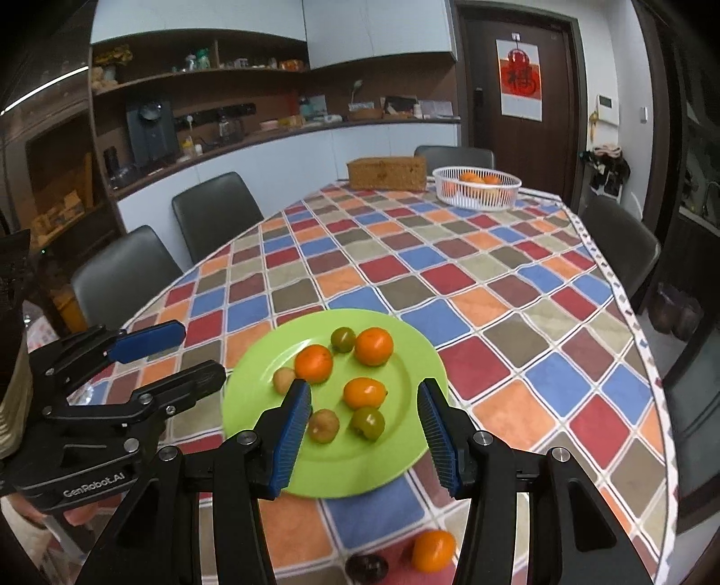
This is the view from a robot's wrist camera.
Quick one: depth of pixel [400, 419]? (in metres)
Roughly 0.232m
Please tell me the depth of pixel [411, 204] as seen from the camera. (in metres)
Roughly 0.719m
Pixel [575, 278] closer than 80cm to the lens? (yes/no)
Yes
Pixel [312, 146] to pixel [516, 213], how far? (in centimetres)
Roughly 146.0cm
